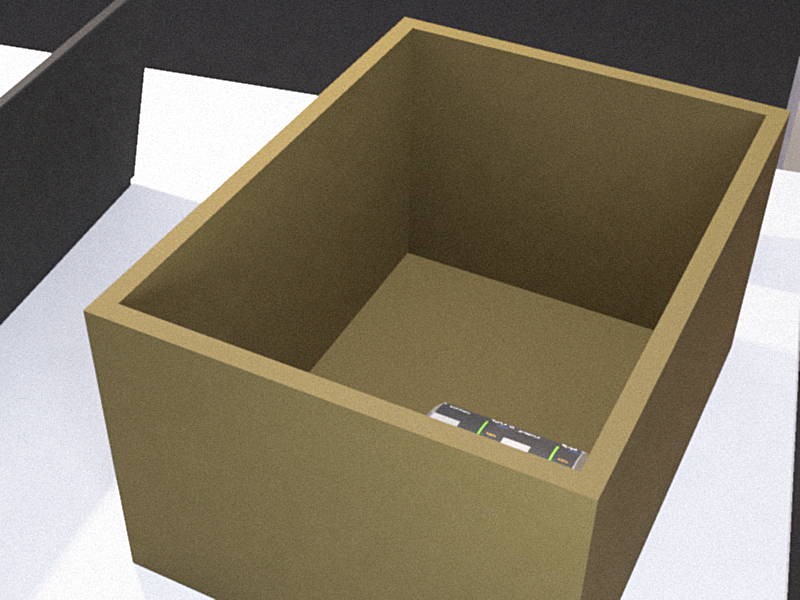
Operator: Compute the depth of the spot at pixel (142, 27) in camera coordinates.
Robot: 1034 mm
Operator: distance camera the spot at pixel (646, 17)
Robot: 2866 mm
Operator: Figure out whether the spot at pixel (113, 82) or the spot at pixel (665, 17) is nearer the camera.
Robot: The spot at pixel (113, 82)
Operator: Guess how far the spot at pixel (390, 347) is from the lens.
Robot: 985 mm
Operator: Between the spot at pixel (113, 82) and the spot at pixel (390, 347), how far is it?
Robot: 320 mm
